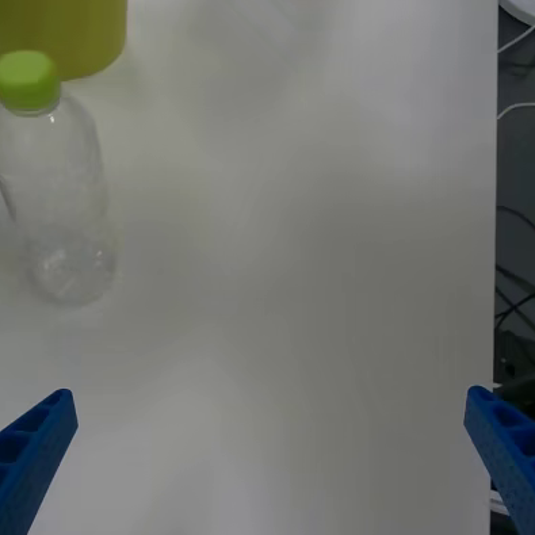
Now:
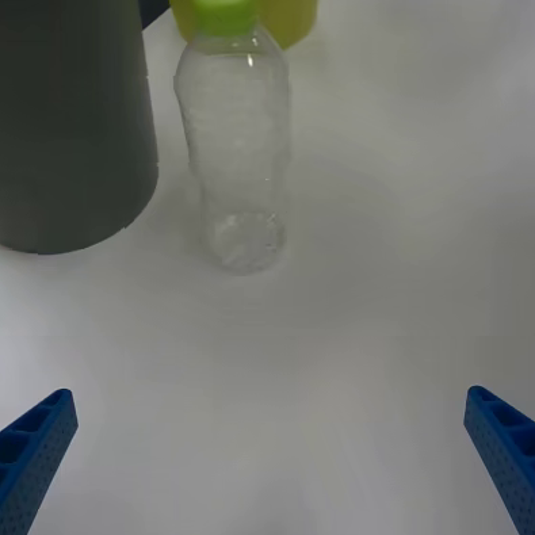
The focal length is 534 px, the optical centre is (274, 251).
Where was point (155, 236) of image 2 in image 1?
out of view
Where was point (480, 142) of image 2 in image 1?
[285, 156]
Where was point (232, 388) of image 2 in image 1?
[79, 417]
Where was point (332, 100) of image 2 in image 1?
[149, 123]
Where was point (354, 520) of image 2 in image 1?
[202, 512]
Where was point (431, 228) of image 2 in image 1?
[248, 240]
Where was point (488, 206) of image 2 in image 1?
[295, 215]
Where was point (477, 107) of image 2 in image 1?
[281, 123]
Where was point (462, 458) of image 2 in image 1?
[287, 439]
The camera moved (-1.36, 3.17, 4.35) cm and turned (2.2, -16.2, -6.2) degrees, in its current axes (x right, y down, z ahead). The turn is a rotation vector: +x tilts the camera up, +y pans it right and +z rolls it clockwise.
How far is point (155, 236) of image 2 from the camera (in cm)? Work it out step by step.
In image 1: out of view, so can't triangulate
Estimated depth ≈ 42.1 cm
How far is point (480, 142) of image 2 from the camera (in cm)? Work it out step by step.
In image 1: (285, 156)
Lens distortion: small
Corrected for the turn = (285, 156) rotated by (-2.2, 16.2, 6.2) degrees = (450, 183)
Parallax in y = 183 − 142 = 41 px
Pixels from centre = 183 − 251 = -68 px
Depth = (focal length × move down − pixels from centre × move ahead) / parallax = (534 × 3.17 − (-68) × 4.35) / 41 = (1692.78 − (-295.8)) / 41 = 1988.58 / 41 = 48.5 cm
